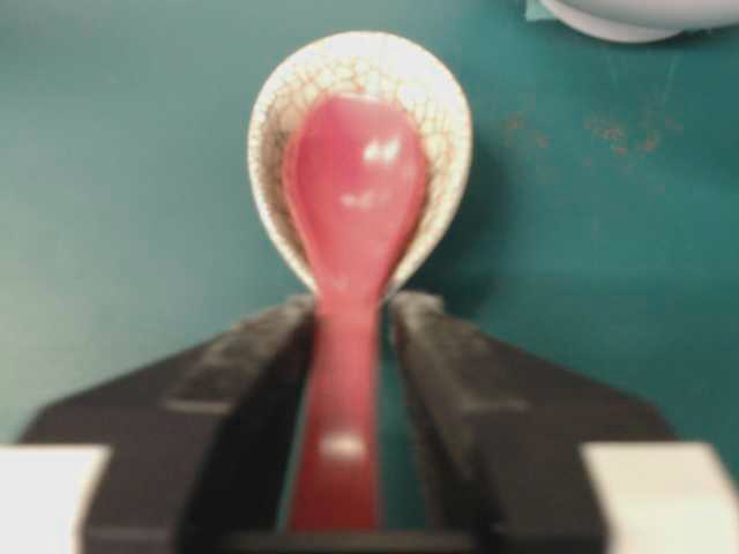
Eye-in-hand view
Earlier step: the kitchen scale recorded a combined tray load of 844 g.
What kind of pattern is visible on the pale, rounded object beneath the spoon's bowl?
It bears a crackled pattern of fine, irregular brownish lines.

Is the distance from the camera to the point at (x=203, y=134) greater than the distance to the spoon at pixel (x=352, y=196)? Return a boolean.
true

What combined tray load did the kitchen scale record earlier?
The kitchen scale recorded a combined tray load of 844 g.

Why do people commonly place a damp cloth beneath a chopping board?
A damp cloth helps to prevent the board from sliding while food is being cut.

please estimate depth for the point at (x=46, y=133)
243 mm

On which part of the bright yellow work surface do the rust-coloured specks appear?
The surface is teal green, not yellow; the specks are at the upper right.

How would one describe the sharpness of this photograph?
The photograph is soft and somewhat blurry, particularly around the gripper in the foreground.

